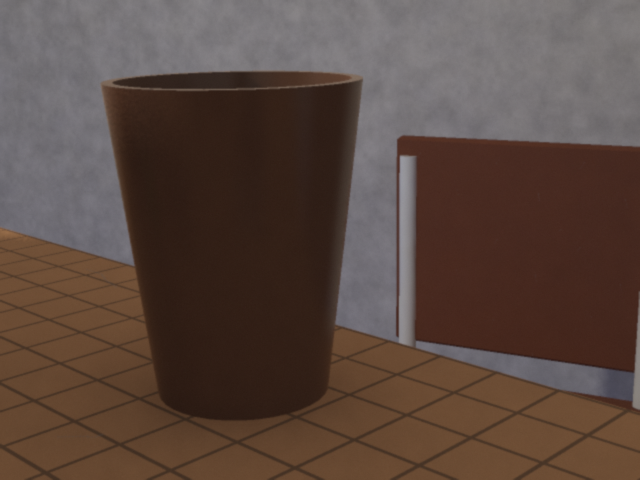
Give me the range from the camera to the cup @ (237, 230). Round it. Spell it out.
twenty-four centimetres
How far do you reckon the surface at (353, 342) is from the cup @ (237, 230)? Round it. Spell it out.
nine centimetres
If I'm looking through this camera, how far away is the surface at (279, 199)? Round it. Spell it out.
twenty-four centimetres
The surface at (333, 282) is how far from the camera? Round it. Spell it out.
twenty-six centimetres
